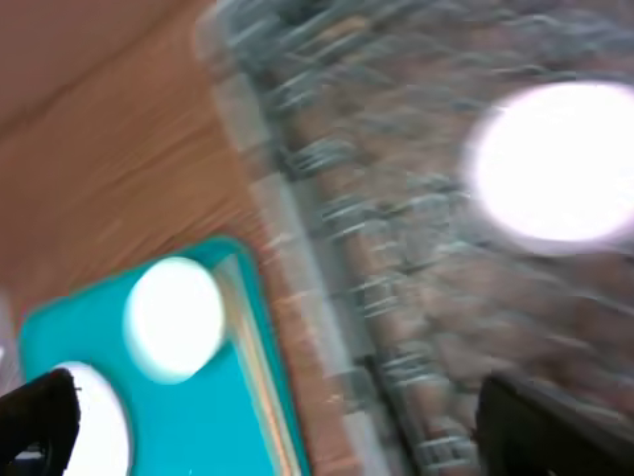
the spot at <40, 358> vs the spot at <567, 65> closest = The spot at <567, 65>.
the spot at <309, 72> vs the spot at <62, 103> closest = The spot at <309, 72>.
the spot at <87, 299> vs the spot at <453, 86> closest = The spot at <453, 86>.
line length the spot at <453, 86> to the spot at <40, 358> = 64 cm.
the spot at <132, 177> distance from viewpoint = 54 cm.
dist the spot at <132, 177> to the spot at <62, 103> = 19 cm.
